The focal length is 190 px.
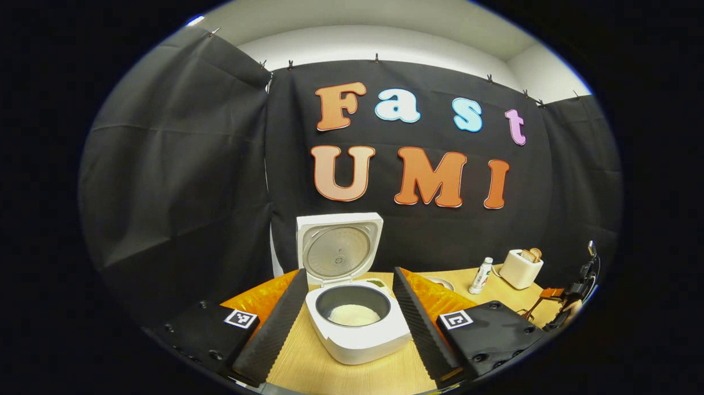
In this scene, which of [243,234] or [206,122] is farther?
[243,234]

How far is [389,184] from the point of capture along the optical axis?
34.18 inches

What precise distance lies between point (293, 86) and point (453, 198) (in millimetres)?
1156

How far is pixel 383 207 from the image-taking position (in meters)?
0.891

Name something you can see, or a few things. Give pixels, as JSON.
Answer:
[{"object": "white rice cooker", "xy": [358, 338]}]

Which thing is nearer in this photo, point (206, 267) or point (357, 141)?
point (206, 267)

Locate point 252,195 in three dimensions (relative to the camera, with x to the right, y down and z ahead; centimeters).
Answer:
(-50.8, -1.0, 83.7)

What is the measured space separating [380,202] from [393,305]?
22.62 inches

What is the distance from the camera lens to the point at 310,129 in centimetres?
88.8

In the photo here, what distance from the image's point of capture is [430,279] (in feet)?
2.327

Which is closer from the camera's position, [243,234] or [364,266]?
[364,266]

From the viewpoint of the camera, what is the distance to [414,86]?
30.96 inches

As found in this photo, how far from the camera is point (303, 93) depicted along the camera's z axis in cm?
85.9

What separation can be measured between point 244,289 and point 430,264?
39.64 inches

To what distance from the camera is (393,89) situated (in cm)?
80.4

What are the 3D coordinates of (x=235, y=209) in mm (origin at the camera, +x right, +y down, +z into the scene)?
(-530, 62, 709)

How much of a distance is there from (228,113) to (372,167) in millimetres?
757

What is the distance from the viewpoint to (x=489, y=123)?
2.454 ft
